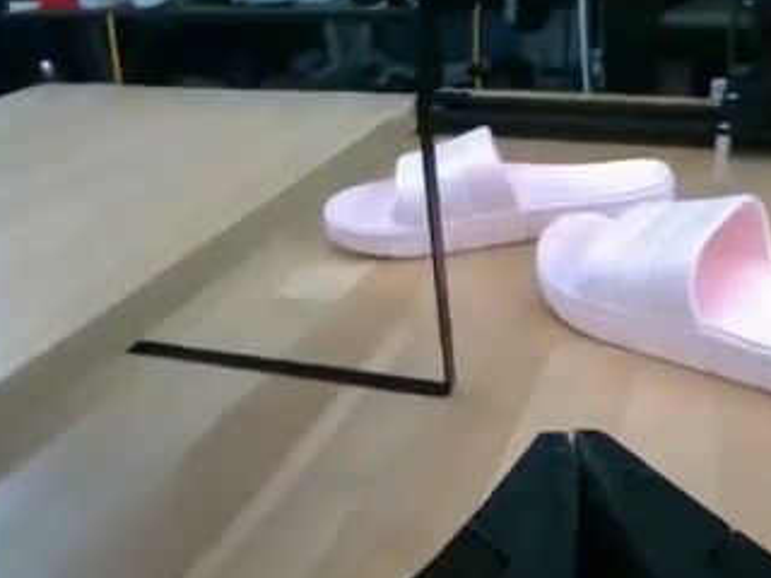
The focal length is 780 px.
how far from the resting pink slide near (x=666, y=280) are the gripper tips right now
In centimeters, please. Answer in a sentence.
It's 28.8 cm.
